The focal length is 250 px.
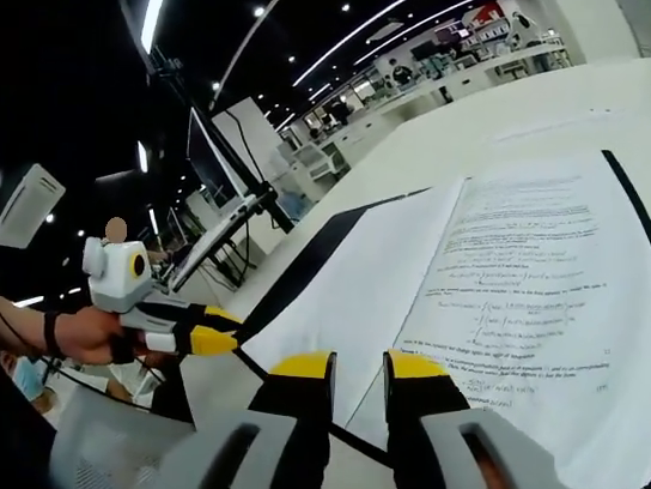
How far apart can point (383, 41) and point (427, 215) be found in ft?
20.62

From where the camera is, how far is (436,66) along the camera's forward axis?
3.94 metres

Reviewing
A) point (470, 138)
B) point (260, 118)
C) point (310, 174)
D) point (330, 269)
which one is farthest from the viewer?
point (260, 118)

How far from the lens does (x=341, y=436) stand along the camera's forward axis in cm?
13.6

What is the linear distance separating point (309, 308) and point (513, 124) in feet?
1.52

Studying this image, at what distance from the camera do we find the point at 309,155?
324.3cm

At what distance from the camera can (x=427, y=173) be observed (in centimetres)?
38.8

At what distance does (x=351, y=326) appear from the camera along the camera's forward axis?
0.21m

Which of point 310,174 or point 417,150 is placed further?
point 310,174

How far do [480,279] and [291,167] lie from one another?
144.44 inches

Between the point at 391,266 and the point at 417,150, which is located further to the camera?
the point at 417,150

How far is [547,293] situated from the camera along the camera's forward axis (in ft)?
0.35

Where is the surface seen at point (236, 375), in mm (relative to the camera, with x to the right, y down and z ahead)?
(-116, 163, 275)

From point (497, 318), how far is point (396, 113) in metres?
2.91

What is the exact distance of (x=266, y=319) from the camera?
0.34 m

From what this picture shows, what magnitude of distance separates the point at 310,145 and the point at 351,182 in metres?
2.75

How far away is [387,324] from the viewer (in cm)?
18.6

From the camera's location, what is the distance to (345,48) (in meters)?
4.56

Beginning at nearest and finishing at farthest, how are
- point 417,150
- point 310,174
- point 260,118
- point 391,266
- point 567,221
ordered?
point 567,221, point 391,266, point 417,150, point 310,174, point 260,118

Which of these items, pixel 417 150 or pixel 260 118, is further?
pixel 260 118

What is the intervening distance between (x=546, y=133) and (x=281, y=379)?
1.387 feet

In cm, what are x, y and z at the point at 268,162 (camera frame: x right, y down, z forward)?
(-104.0, -145.5, 429.5)

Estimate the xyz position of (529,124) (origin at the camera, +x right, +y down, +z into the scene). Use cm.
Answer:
(33.8, -20.8, 28.8)
